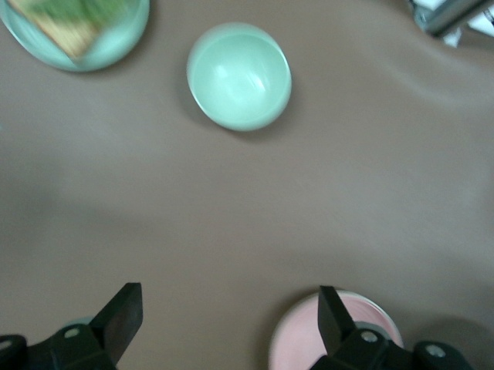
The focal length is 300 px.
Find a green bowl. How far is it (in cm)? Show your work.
Position in the image: (239, 77)
Endpoints: (195, 98), (284, 54)
Span in the image = √((284 - 195)² + (98 - 54)²) = 99 px
Actual span ≈ 13.4 cm
Depth = focal length × actual span / span in the image = 300 × 13.4 / 99 = 40.6 cm
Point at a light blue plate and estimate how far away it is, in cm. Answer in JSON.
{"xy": [120, 38], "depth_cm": 42.7}
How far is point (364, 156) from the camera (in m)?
0.46
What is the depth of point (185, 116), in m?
0.44
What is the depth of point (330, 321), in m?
0.12
